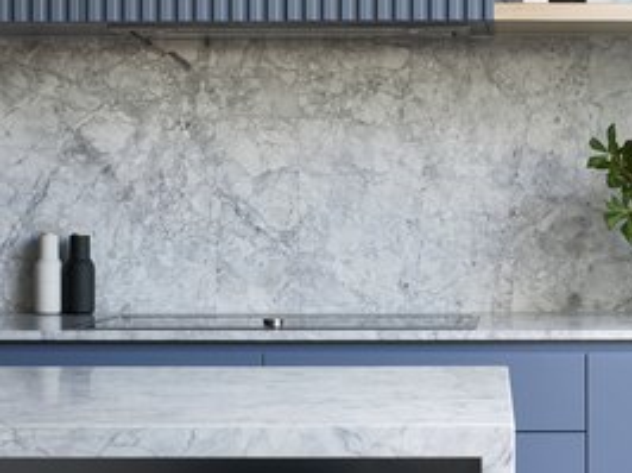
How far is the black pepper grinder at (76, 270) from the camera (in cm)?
401.2
